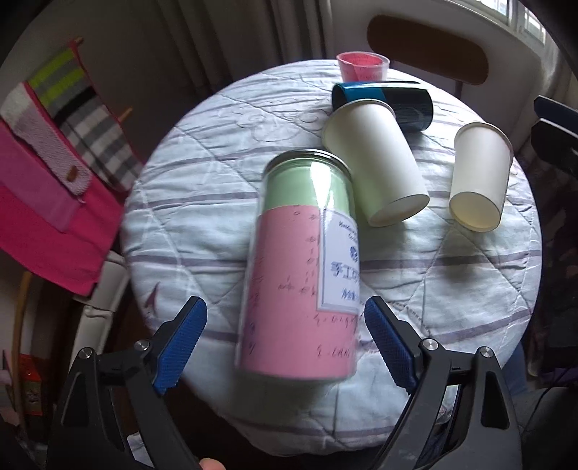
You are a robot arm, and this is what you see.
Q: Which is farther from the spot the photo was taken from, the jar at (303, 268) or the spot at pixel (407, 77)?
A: The spot at pixel (407, 77).
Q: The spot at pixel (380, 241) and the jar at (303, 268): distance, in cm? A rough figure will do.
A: Around 9cm.
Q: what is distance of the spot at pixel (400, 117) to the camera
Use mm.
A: Around 184mm.
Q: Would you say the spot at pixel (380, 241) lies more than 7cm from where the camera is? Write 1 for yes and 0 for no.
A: 1
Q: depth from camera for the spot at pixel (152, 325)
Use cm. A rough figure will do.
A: Around 17cm.
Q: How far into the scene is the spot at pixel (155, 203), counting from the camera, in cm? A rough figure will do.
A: Around 23cm.
